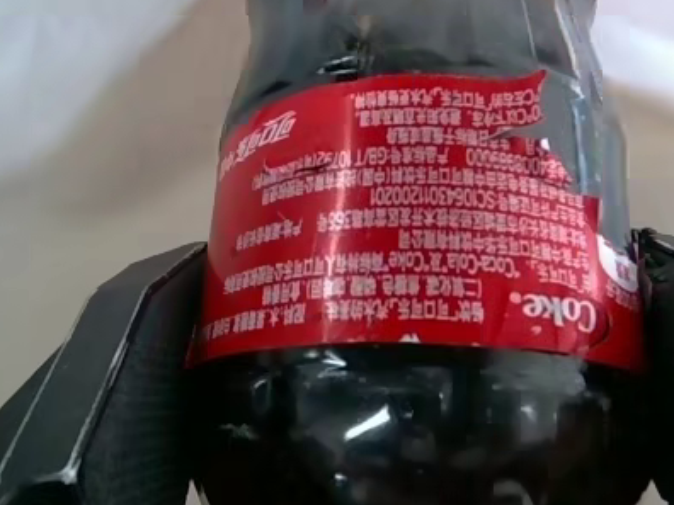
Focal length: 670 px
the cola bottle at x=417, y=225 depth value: 69 millimetres
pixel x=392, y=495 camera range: 65 millimetres
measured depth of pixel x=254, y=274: 75 millimetres
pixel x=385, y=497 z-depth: 65 millimetres
